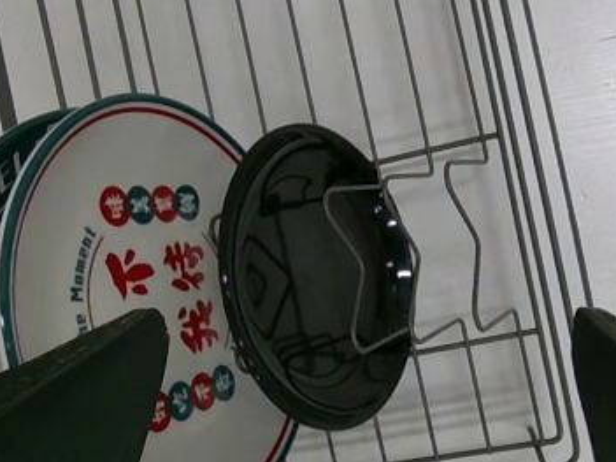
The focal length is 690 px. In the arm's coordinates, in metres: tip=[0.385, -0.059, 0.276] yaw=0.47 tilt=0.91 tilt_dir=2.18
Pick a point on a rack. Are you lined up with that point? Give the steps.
Rack: pixel (534, 187)
Going straight down, the gripper lands at: (456, 280)
Error right in the image ~ 0.045 m
Error up in the image ~ 0.053 m
Image right, in the arm's axes = (cos(yaw), sin(yaw)) = (cos(0.47), sin(0.47)) = (0.892, 0.453)
Image up, in the arm's axes = (-sin(yaw), cos(yaw)) = (-0.453, 0.892)
Move = error right * image right + error up * image up = 0.045 * (0.892, 0.453) + 0.053 * (-0.453, 0.892) = (0.016, 0.068) m
New position = tip + move = (0.385, -0.059) + (0.016, 0.068) = (0.401, 0.009) m
Distance to move = sqrt(0.016**2 + 0.068**2) = 0.070 m
Lined up (within 0.02 m)? 0.070 >= 0.02, so no
